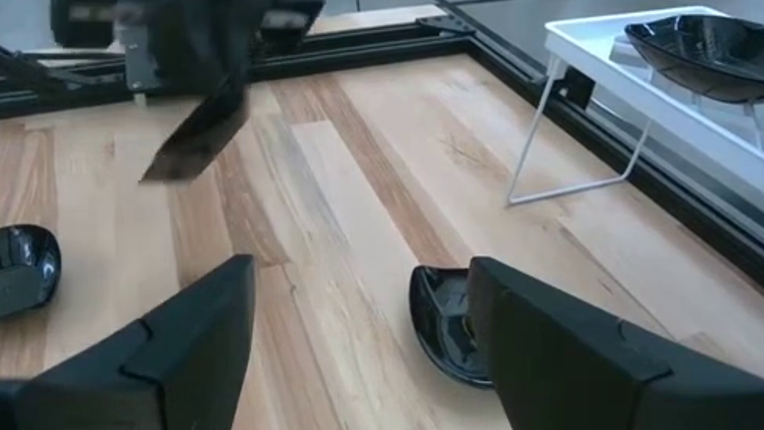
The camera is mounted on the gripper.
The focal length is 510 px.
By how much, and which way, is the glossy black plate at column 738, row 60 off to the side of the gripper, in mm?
Right: 233 mm
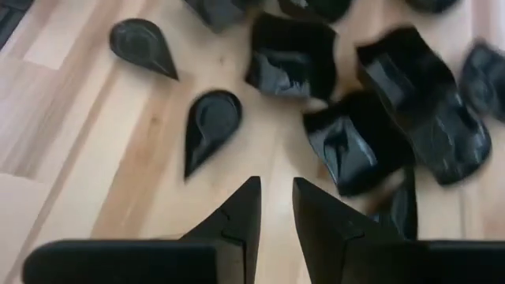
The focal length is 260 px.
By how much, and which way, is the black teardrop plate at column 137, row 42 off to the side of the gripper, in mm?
Left: 119 mm
